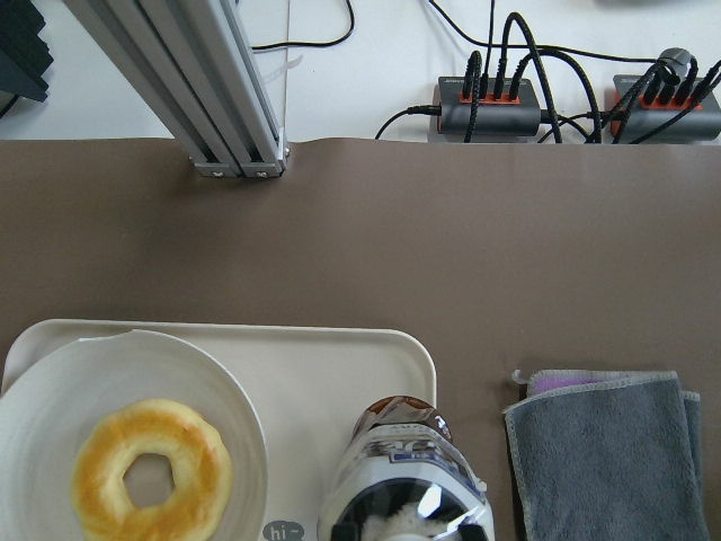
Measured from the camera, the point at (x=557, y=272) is 0.39 metres away.
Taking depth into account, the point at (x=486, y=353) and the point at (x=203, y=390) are 0.20 metres apart.
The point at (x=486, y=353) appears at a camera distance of 0.38 metres.
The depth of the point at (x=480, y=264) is 0.39 metres.
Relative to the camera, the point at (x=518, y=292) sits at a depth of 0.39 metres.
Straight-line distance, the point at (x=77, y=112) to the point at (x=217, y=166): 0.24 metres.
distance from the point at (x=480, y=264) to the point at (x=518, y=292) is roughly 0.04 metres
